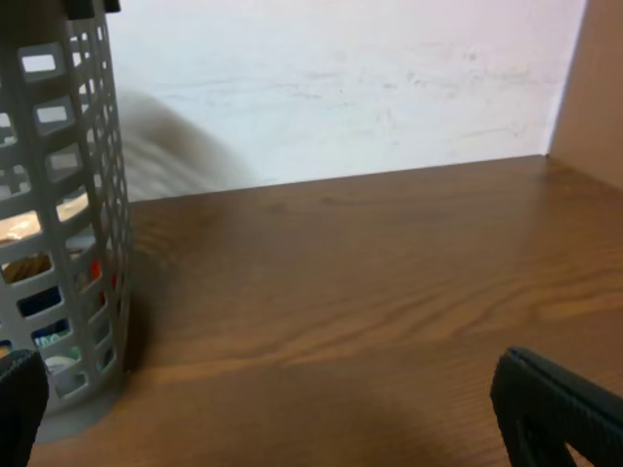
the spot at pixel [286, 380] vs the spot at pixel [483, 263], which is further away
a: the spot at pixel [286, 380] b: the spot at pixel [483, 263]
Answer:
b: the spot at pixel [483, 263]
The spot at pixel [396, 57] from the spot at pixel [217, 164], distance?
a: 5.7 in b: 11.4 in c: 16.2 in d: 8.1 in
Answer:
b: 11.4 in
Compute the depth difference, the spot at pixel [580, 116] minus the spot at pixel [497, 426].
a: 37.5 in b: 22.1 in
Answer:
b: 22.1 in
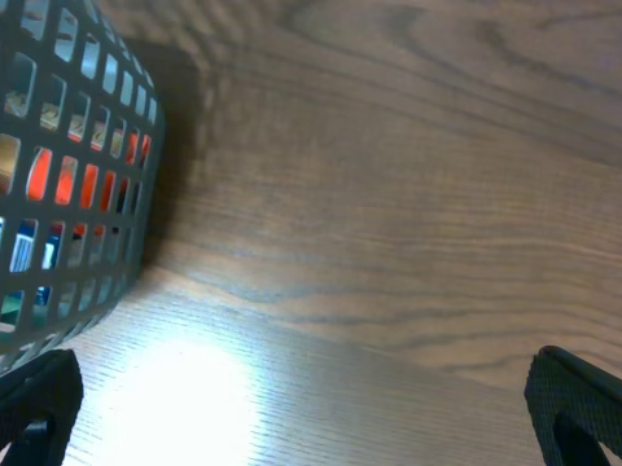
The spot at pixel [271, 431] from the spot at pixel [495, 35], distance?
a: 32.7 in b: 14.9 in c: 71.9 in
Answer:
b: 14.9 in
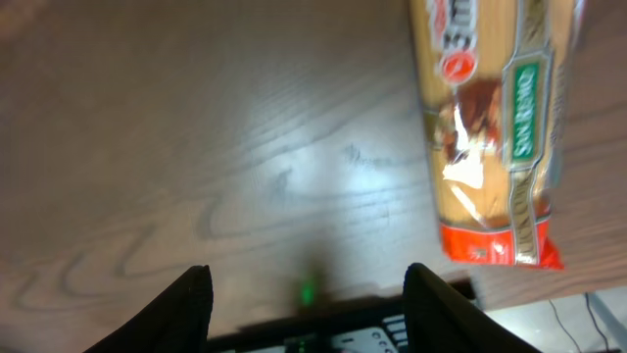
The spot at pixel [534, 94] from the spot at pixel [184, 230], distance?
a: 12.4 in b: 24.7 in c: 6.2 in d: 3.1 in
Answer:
a: 12.4 in
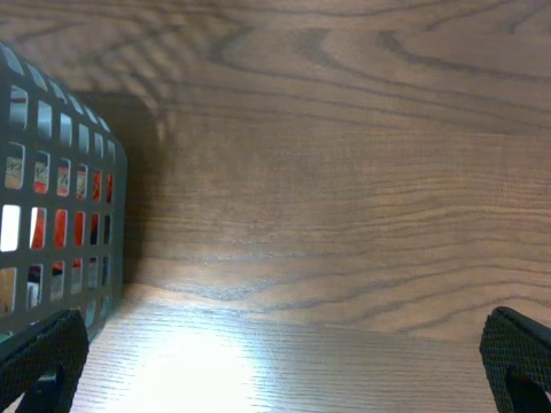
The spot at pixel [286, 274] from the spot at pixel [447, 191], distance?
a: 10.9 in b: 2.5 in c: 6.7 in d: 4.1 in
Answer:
c: 6.7 in
